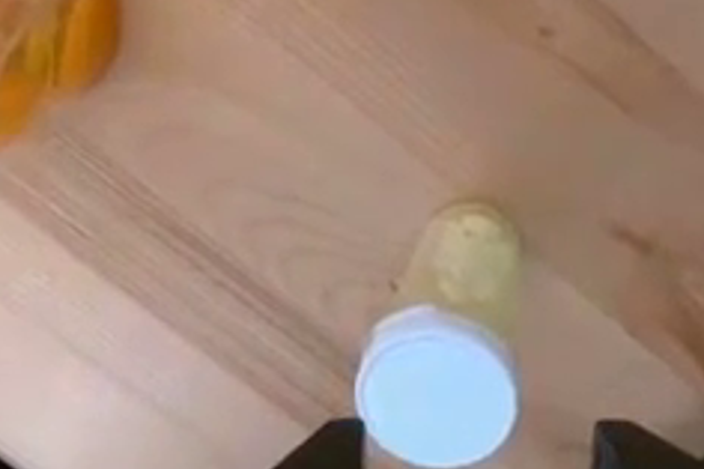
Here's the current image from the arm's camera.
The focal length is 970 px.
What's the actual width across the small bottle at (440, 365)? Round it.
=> Probably around 0.02 m.
